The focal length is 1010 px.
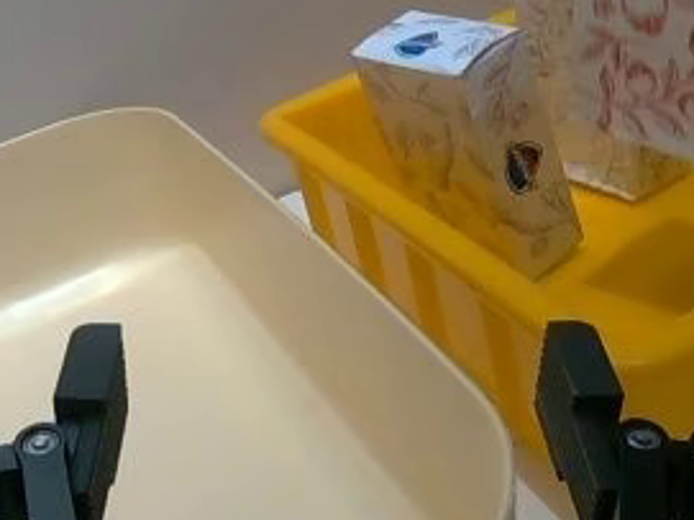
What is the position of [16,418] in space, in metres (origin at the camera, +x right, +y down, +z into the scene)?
(-0.135, 0.064, 0.411)

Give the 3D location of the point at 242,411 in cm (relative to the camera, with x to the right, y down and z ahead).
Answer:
(-3.9, 5.5, 37.9)

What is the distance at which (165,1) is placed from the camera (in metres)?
0.47

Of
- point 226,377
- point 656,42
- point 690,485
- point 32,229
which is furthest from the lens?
point 32,229

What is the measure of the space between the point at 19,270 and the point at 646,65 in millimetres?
302

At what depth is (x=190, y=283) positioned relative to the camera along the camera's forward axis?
462mm

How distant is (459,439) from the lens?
0.835 ft

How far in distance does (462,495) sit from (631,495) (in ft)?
0.39

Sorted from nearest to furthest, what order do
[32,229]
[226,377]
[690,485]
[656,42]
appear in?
1. [690,485]
2. [656,42]
3. [226,377]
4. [32,229]

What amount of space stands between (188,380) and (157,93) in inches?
6.10

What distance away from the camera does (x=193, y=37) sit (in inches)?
18.91

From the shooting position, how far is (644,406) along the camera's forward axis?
0.821ft

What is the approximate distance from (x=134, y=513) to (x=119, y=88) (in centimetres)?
21.4

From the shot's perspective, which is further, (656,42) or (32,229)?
(32,229)

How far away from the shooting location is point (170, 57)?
0.48 metres

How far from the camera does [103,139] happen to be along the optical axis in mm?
465

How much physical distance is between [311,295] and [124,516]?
99 mm

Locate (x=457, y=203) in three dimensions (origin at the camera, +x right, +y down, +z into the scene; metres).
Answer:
(0.042, -0.022, 0.389)

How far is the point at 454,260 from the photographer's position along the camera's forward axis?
0.990ft

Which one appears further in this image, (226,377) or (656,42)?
(226,377)

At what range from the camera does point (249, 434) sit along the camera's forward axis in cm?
36.7

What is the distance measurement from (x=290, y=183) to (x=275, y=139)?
116mm
